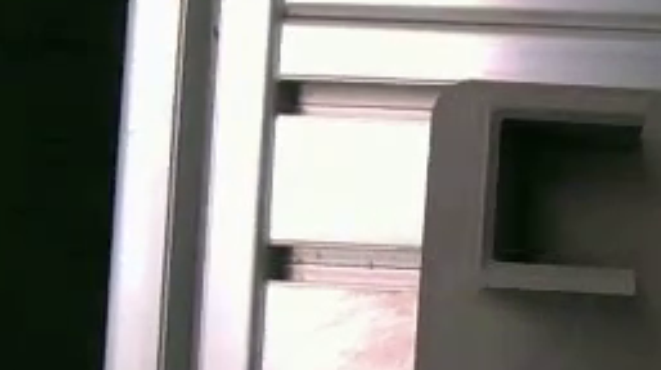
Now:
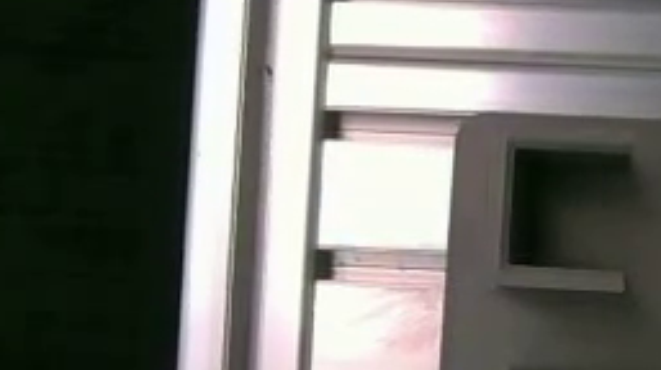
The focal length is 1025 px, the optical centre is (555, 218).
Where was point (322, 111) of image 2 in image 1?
[276, 81]
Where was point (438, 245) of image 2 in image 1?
[412, 239]
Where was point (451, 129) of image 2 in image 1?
[427, 102]
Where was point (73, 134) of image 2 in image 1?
[52, 130]
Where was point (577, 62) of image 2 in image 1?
[575, 24]
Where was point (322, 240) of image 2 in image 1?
[275, 233]
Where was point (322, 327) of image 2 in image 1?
[275, 337]
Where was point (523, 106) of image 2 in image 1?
[512, 74]
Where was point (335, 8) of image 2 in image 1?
out of view
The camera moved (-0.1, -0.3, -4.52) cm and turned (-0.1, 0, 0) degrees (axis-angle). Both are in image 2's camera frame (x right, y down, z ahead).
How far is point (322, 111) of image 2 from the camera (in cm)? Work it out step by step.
Same point in image 1: (276, 81)
Lens distortion: small
With the camera's turn undone = (276, 81) rotated by (0.1, 0, 0) degrees = (276, 79)
Shift in x = 276 - 322 = -46 px
Pixels from centre = 276 - 555 = -279 px
Depth = (focal length · move right - pixels from centre · move ahead) / shift = (1025 · (-0.1) - (-279) · (-4.52)) / (-46) = (-102.5 - 1261.08) / (-46) = -1363.58 / (-46) = 29.6 cm
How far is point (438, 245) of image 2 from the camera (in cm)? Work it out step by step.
Same point in image 1: (412, 239)
Lens distortion: small
With the camera's turn undone = (412, 239) rotated by (0.1, 0, 0) degrees = (412, 237)
Shift in x = 412 - 438 = -26 px
Pixels from centre = 412 - 555 = -143 px
Depth = (focal length · move right - pixels from centre · move ahead) / shift = (1025 · (-0.1) - (-143) · (-4.52)) / (-26) = (-102.5 - 646.36) / (-26) = -748.86 / (-26) = 28.8 cm
